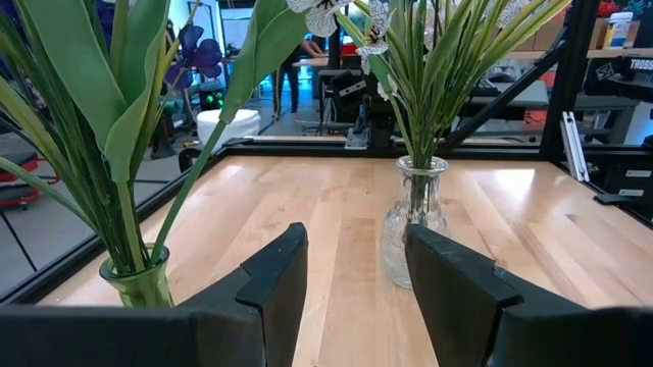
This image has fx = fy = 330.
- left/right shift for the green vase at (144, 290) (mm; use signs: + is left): 130
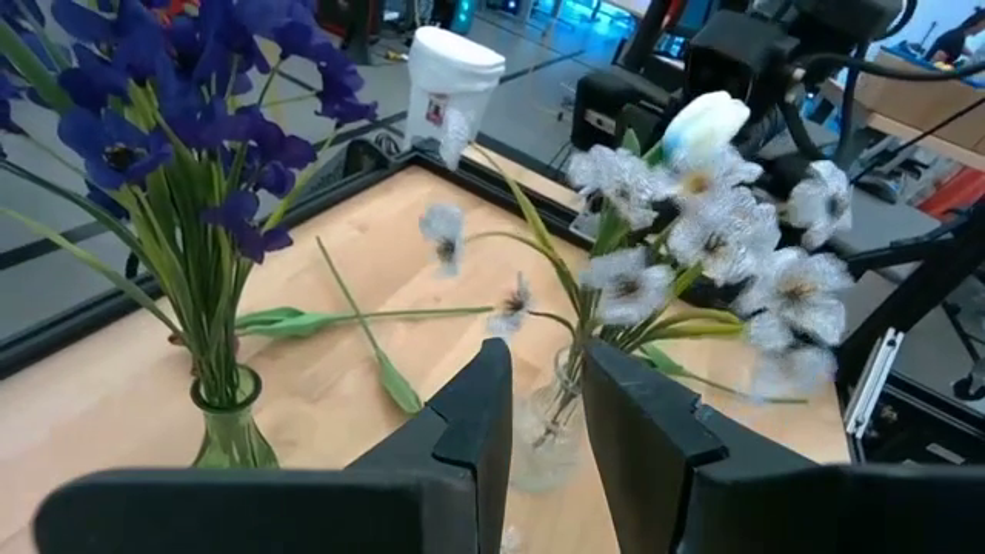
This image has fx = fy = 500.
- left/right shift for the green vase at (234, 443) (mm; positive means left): 174
